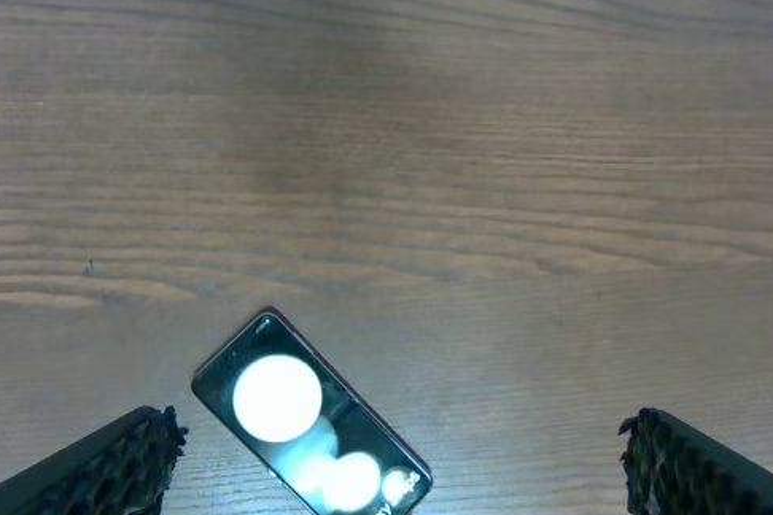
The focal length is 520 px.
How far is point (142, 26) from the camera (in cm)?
35.5
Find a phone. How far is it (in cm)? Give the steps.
Pixel: (269, 388)
Edge pixels: (274, 474), (356, 394)
Size in the image = √((356 − 274)² + (474 − 394)²) = 115 px
Actual size ≈ 7.2 cm
Depth = focal length × actual size / size in the image = 520 × 7.2 / 115 = 32.6 cm
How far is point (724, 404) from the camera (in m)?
0.399
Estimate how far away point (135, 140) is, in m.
0.345
